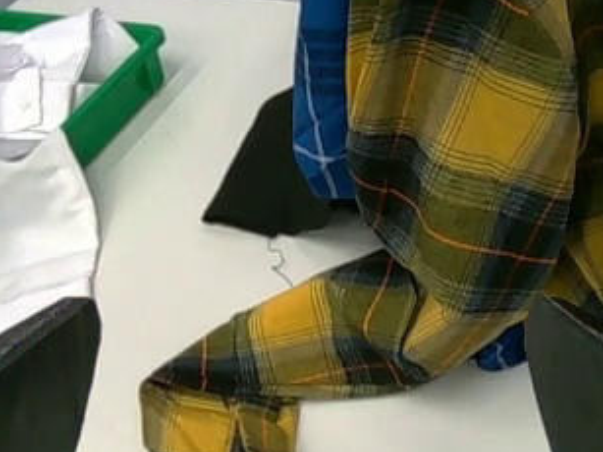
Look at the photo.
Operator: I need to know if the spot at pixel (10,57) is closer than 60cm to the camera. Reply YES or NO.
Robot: NO
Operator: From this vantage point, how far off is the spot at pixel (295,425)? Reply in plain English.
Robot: Relative to the camera, the spot at pixel (295,425) sits at a depth of 52.3cm.
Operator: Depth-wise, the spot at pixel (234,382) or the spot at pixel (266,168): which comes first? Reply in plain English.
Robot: Measured from the camera, the closer of the spot at pixel (234,382) and the spot at pixel (266,168) is the spot at pixel (234,382).
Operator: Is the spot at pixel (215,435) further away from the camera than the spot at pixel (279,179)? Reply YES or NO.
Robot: NO
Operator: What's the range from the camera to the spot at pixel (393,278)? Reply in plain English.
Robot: The distance between the lens and the spot at pixel (393,278) is 51.9cm.
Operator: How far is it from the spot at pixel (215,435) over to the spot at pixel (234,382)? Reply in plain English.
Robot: A string stretched from the spot at pixel (215,435) to the spot at pixel (234,382) would measure 3.9cm.
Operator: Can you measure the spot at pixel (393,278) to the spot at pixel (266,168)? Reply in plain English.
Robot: The direct distance between the spot at pixel (393,278) and the spot at pixel (266,168) works out to 22.5cm.
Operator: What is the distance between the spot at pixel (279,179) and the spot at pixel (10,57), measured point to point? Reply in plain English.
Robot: The Euclidean distance from the spot at pixel (279,179) to the spot at pixel (10,57) measures 32.9cm.
